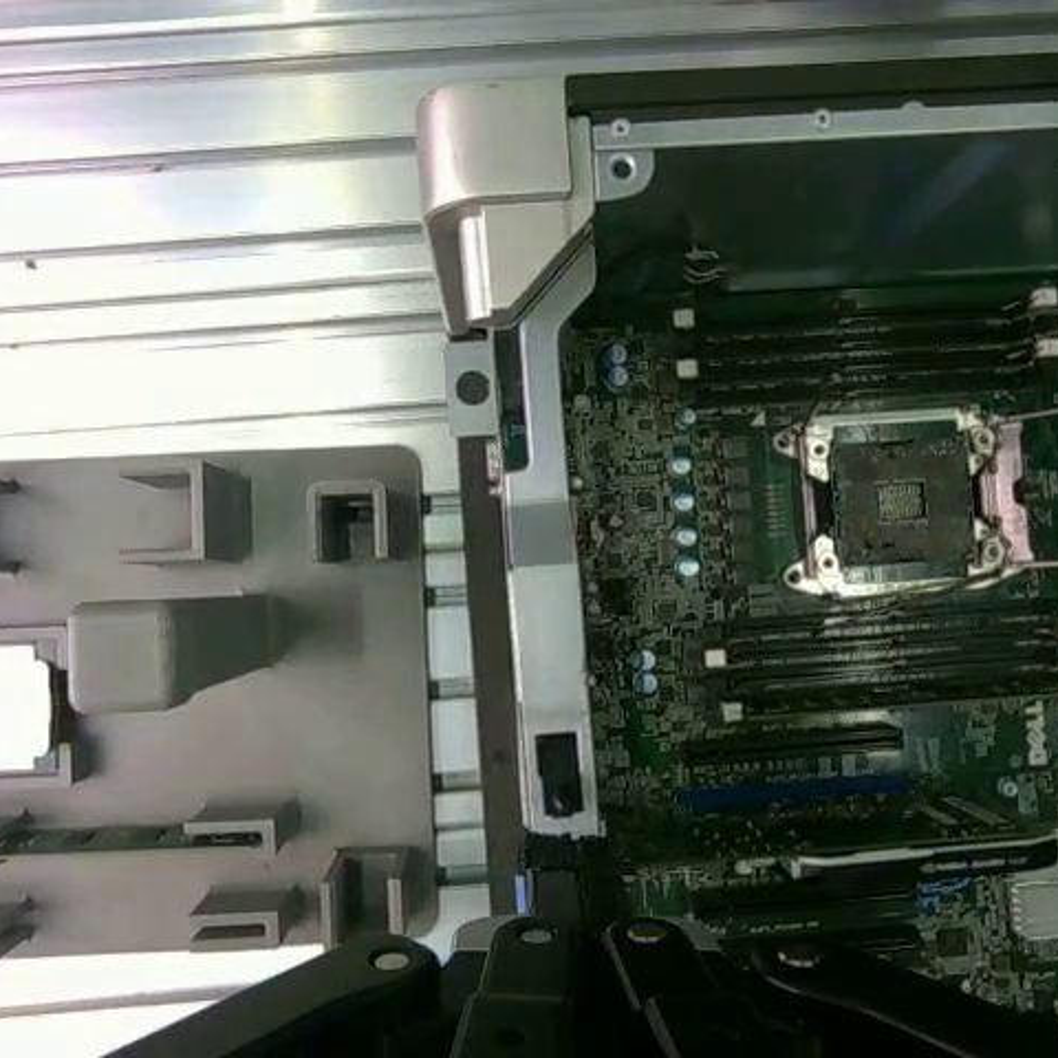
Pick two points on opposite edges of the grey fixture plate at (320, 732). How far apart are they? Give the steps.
Real size ≈ 20.4 cm
Edges: (157, 458), (174, 949)
Apparent size = √((174 − 157)² + (949 − 458)²) = 491 px
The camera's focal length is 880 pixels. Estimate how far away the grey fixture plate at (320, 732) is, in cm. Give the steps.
Depth = focal length × real size ÷ apparent size = 880 × 20.4 ÷ 491 = 36.6 cm
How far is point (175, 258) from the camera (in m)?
0.379
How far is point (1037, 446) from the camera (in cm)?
36.4
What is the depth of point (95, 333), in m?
0.377
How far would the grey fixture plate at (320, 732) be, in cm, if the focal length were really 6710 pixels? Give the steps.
Depth = focal length × real size ÷ apparent size = 6710 × 20.4 ÷ 491 = 278.8 cm
